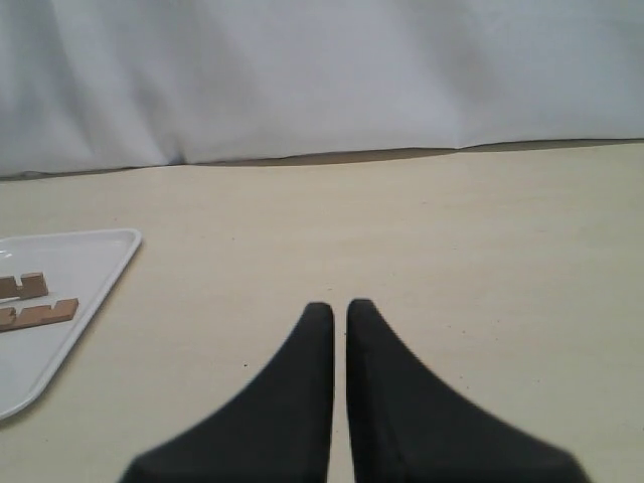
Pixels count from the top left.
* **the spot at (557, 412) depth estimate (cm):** 31.9
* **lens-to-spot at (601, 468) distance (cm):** 28.5
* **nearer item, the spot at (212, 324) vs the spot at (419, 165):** spot at (212, 324)
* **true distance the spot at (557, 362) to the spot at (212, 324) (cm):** 27.3
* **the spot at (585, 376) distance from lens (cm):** 34.1
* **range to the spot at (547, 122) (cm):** 65.0
